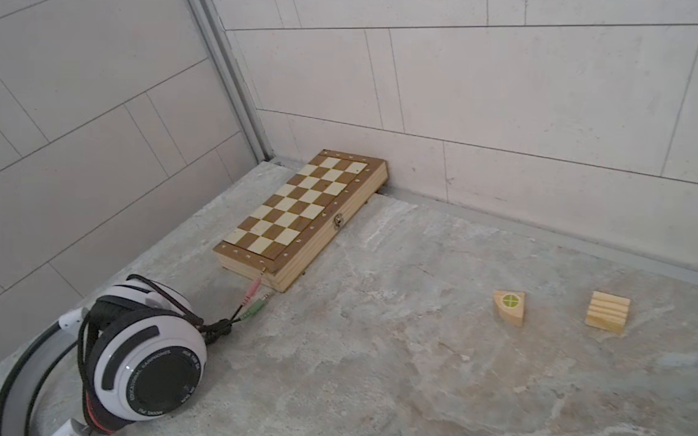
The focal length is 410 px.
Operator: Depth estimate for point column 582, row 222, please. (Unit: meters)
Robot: In this image, the depth of point column 582, row 222 is roughly 0.455 meters.
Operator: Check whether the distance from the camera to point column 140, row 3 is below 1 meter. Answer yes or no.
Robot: Yes
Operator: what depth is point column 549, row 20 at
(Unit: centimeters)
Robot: The depth of point column 549, row 20 is 38.0 centimeters.
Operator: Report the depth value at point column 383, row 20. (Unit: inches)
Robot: The z-distance from the camera to point column 383, row 20 is 19.7 inches.
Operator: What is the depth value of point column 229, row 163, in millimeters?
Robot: In this image, the depth of point column 229, row 163 is roughly 797 millimeters.
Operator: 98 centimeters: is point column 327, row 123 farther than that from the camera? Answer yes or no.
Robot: No
